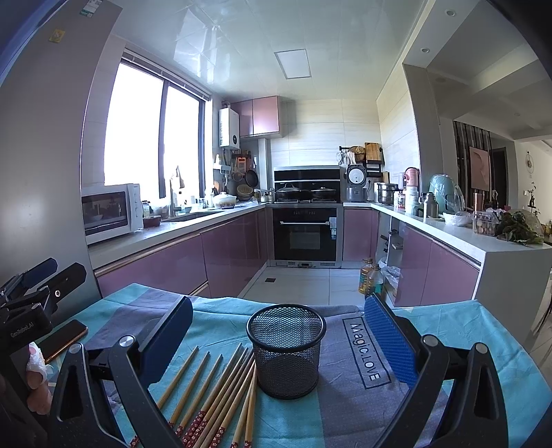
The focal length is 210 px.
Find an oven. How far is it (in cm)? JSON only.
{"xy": [307, 232], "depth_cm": 246.5}
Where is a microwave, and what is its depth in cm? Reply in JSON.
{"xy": [112, 209], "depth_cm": 74.8}
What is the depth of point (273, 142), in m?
2.820
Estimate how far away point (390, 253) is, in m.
1.622
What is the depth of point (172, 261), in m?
0.937
